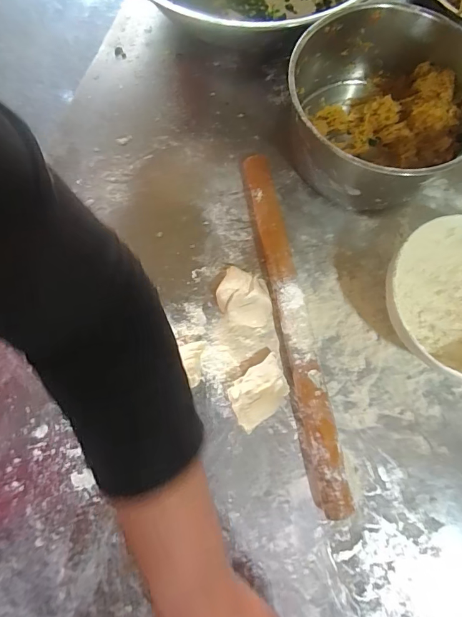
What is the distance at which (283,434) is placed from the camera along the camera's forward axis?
1.461 feet

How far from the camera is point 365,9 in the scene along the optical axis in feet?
1.285

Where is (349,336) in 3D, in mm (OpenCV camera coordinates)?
(130, 24, 458)

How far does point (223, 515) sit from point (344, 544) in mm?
114

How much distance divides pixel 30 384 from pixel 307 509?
29.6 cm

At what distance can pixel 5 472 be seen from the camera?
44.1 centimetres

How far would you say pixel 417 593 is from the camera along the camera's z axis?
0.419 m

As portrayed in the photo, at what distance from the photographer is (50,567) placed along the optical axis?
43.2 centimetres

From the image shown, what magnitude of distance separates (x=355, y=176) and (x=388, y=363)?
0.657 ft

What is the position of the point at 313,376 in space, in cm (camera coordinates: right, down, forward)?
(8.3, 6.0, 42.5)

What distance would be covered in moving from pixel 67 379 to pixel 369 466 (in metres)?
0.299

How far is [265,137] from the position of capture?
0.506 m

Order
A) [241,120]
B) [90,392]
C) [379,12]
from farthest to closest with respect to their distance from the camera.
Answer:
[241,120] > [379,12] > [90,392]

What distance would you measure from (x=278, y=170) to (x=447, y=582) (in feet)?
1.438

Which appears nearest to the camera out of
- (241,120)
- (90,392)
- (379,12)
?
(90,392)

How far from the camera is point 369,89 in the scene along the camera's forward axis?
0.507 meters

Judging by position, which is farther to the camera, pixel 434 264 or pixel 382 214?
pixel 382 214

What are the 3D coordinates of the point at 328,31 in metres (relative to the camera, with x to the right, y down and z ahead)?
(0.108, -0.307, 0.401)

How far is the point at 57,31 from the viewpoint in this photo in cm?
137.9

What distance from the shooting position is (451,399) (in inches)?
17.53

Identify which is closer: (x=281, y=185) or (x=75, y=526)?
(x=75, y=526)

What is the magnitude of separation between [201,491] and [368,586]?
22.9 cm
